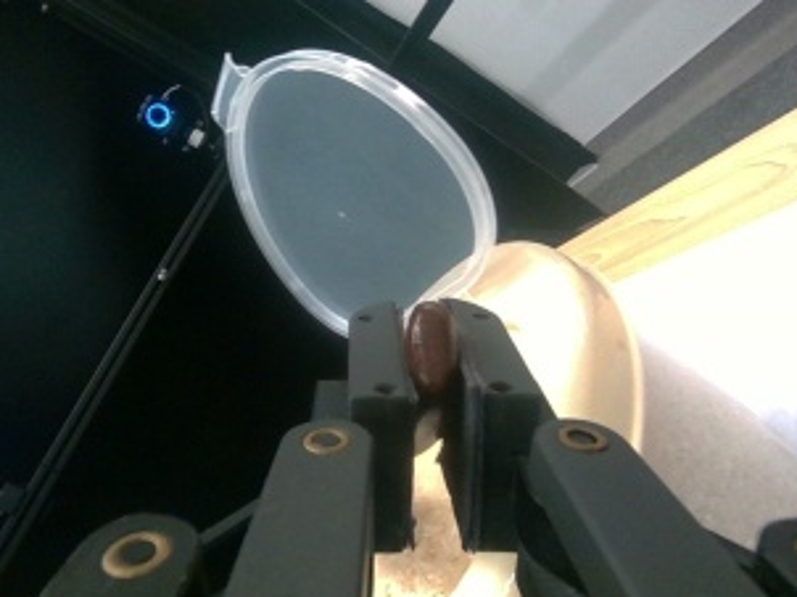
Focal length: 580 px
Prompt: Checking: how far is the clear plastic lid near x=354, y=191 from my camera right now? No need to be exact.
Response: 25 cm.

